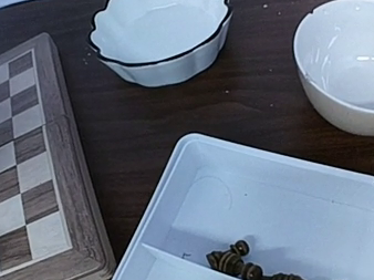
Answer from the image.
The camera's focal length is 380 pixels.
Euclidean the white tray at pixel (179, 168)–the plain white bowl at pixel (370, 63) - 18.1 centimeters
the white tray at pixel (179, 168) z-depth - 25.7 centimeters
the plain white bowl at pixel (370, 63) z distance from camera - 28.6 centimeters
spatial distance the spot at pixel (170, 218) to the spot at pixel (76, 83) - 19.0 centimeters
the spot at pixel (354, 215) / the spot at pixel (163, 105) distance - 18.6 centimeters
estimated depth of the spot at pixel (354, 215) - 24.0 centimeters
